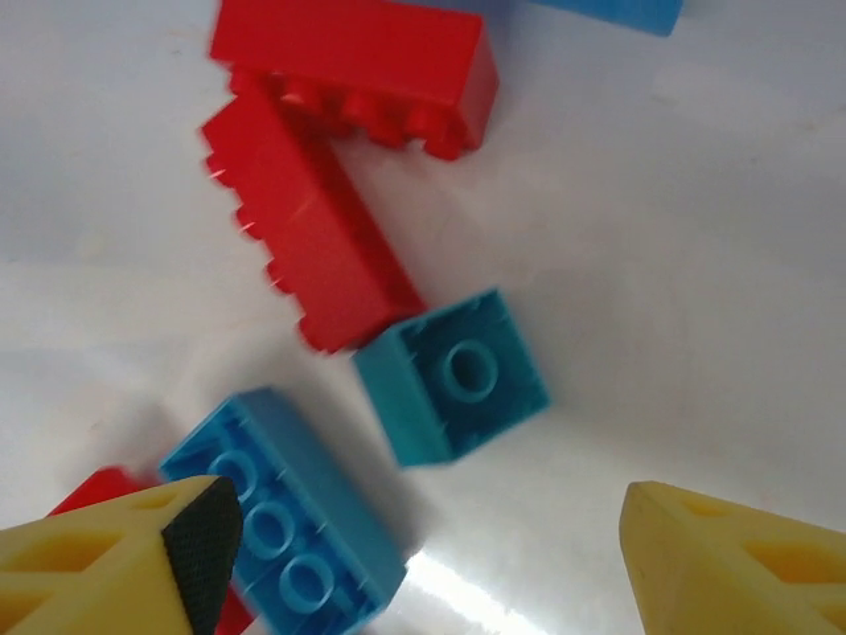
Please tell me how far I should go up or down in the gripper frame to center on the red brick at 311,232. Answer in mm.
It's 37 mm up in the gripper's frame.
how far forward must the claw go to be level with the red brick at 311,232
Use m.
About 0.04 m.
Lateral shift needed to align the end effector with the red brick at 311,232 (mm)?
My estimate is 26 mm left.
